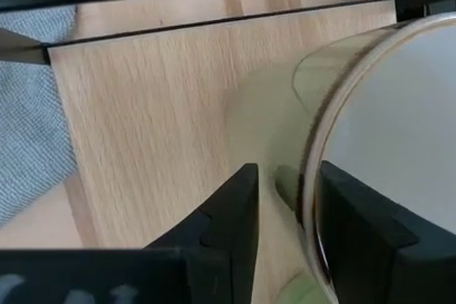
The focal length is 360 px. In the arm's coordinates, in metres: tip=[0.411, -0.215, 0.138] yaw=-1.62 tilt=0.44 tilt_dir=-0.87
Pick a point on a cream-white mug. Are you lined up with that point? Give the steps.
Cream-white mug: at (426, 134)
Spot straight below the gripper: (213, 140)
Error right in the image ≈ 0.061 m
Error up in the image ≈ 0.010 m
Image right, in the arm's axes = (cos(yaw), sin(yaw)) = (cos(-1.62), sin(-1.62)) = (-0.049, -0.999)
Image up, in the arm's axes = (-sin(yaw), cos(yaw)) = (0.999, -0.049)
Move = error right · image right + error up · image up = 0.061 · (-0.049, -0.999) + 0.010 · (0.999, -0.049) = (0.007, -0.061) m
New position = tip + move = (0.411, -0.215) + (0.007, -0.061) = (0.418, -0.276) m
Length of the move = √(0.007² + (-0.061)²) = 0.061 m
Lined up (within 0.02 m)? 0.061 ≥ 0.02, so no
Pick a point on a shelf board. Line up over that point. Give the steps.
Shelf board: at (147, 78)
Spot straight below the gripper: (213, 140)
Error right in the image ≈ -0.036 m
Error up in the image ≈ 0.034 m
Image right, in the arm's axes = (cos(yaw), sin(yaw)) = (cos(-1.62), sin(-1.62)) = (-0.049, -0.999)
Image up, in the arm's axes = (-sin(yaw), cos(yaw)) = (0.999, -0.049)
Move = error right · image right + error up · image up = -0.036 · (-0.049, -0.999) + 0.034 · (0.999, -0.049) = (0.036, 0.034) m
New position = tip + move = (0.411, -0.215) + (0.036, 0.034) = (0.447, -0.181) m
Length of the move = √(0.036² + 0.034²) = 0.050 m
Lined up before moving (within 0.02 m)? 0.050 ≥ 0.02, so no
